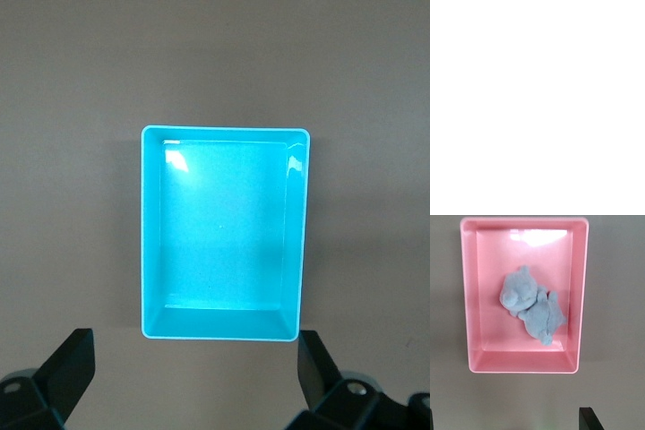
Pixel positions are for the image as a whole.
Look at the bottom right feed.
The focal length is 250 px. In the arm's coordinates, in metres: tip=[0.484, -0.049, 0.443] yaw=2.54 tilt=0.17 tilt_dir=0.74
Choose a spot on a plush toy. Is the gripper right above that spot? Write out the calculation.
Plush toy: at (529, 304)
Going straight down, the gripper lands at: (522, 299)
Error right in the picture ≈ 0.015 m
Error up in the picture ≈ -0.013 m
Picture right, in the arm's axes = (cos(yaw), sin(yaw)) = (cos(2.54), sin(2.54)) = (-0.824, 0.566)
Picture up, in the arm's axes = (-sin(yaw), cos(yaw)) = (-0.566, -0.824)
Move = error right × picture right + error up × picture up = 0.015 × (-0.824, 0.566) + (-0.013) × (-0.566, -0.824) = (-0.005, 0.019) m
Goal = tip + move = (0.484, -0.049) + (-0.005, 0.019) = (0.479, -0.030) m
Distance to move = √((-0.005)² + 0.019²) = 0.01965 m
Lined up (within 0.02 m)? 0.01965 < 0.02, so yes
